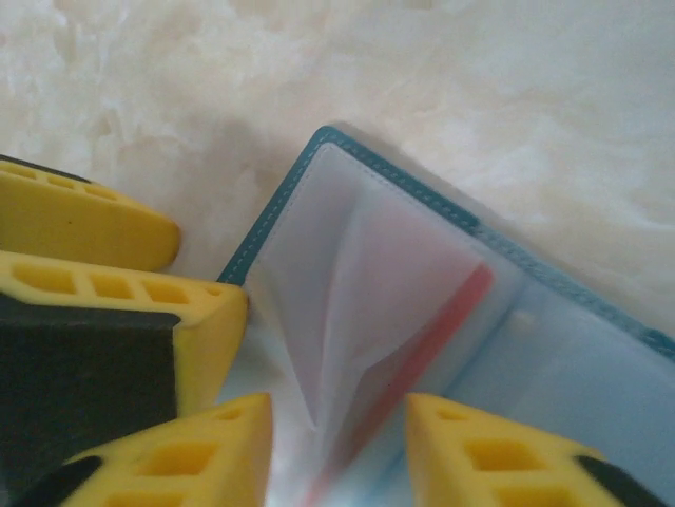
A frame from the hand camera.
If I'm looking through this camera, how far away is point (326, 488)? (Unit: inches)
approximately 4.3 inches

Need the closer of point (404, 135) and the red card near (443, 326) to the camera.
the red card near (443, 326)

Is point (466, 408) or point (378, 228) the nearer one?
point (466, 408)

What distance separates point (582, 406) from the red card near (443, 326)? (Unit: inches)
approximately 1.3 inches

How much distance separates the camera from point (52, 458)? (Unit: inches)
approximately 2.9 inches

